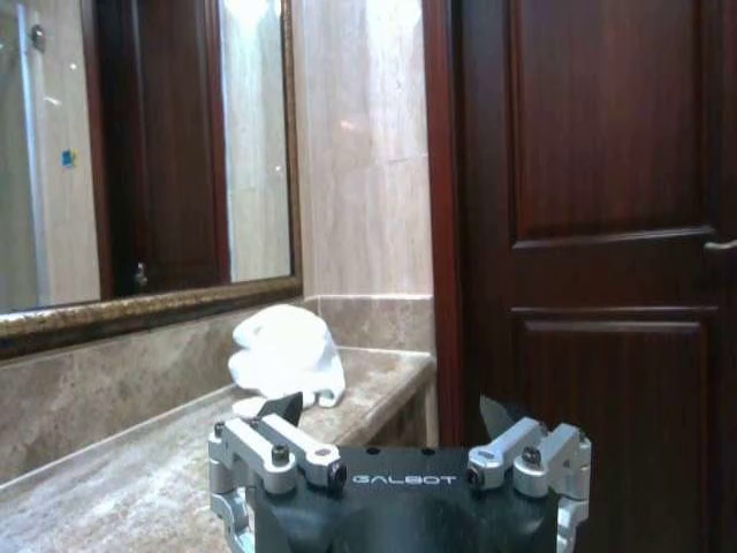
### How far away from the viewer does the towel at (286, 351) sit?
0.768 metres

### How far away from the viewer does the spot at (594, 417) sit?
0.962 metres

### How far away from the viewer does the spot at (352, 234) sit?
1.111 metres

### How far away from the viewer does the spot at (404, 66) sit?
1.038 metres

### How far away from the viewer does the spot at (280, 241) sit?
1.210 metres

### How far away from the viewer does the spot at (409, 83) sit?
1.034 metres

